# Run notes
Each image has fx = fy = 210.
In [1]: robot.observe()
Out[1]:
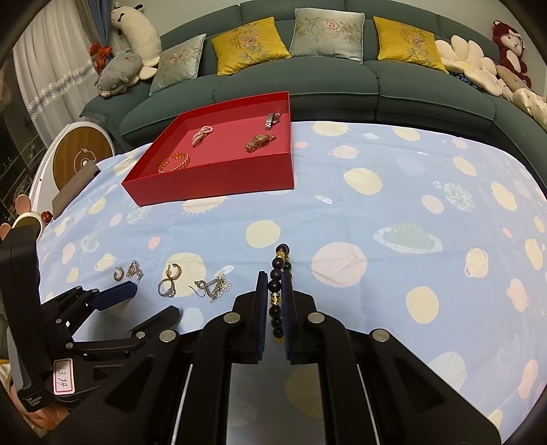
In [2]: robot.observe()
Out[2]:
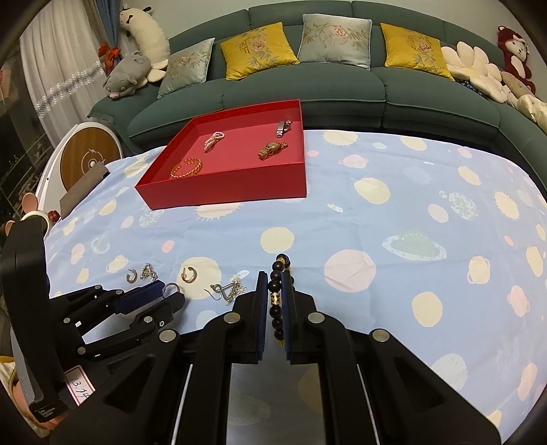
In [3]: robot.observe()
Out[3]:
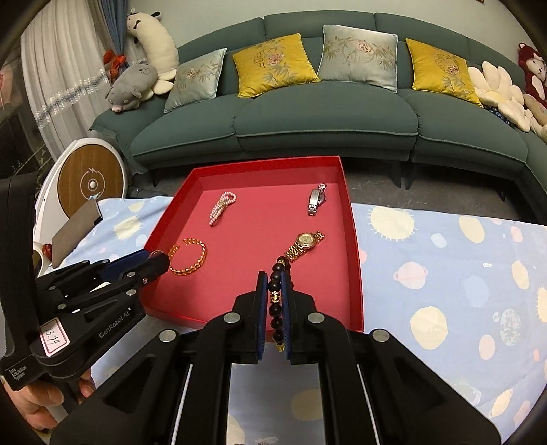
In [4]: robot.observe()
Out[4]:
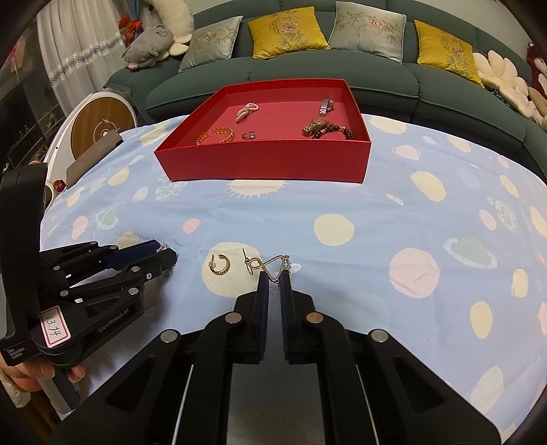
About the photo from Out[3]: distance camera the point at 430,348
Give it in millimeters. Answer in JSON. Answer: {"result_mm": 131}
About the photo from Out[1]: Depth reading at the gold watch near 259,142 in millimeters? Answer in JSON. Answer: {"result_mm": 308}
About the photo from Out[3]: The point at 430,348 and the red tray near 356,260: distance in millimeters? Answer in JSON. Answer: {"result_mm": 123}
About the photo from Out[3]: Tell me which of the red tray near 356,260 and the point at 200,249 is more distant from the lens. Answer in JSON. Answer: {"result": "point at 200,249"}
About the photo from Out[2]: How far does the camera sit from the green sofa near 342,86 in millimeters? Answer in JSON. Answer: {"result_mm": 684}
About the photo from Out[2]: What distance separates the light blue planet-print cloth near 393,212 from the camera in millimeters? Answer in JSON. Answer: {"result_mm": 211}
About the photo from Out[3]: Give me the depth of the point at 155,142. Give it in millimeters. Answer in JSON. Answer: {"result_mm": 893}
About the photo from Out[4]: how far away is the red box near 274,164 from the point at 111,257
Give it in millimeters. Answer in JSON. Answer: {"result_mm": 179}
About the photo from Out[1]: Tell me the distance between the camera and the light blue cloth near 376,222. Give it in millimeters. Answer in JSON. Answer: {"result_mm": 192}
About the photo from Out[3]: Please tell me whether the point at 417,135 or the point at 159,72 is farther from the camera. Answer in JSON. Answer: {"result": "point at 159,72"}
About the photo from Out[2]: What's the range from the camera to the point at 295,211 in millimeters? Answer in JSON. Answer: {"result_mm": 239}
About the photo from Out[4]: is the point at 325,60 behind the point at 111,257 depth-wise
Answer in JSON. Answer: {"result": true}
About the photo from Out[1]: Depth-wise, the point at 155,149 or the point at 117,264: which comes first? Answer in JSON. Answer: {"result": "point at 117,264"}
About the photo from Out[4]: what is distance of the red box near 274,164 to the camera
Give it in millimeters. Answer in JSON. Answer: {"result_mm": 207}
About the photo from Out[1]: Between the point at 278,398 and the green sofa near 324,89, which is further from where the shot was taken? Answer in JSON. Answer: {"result": "green sofa near 324,89"}
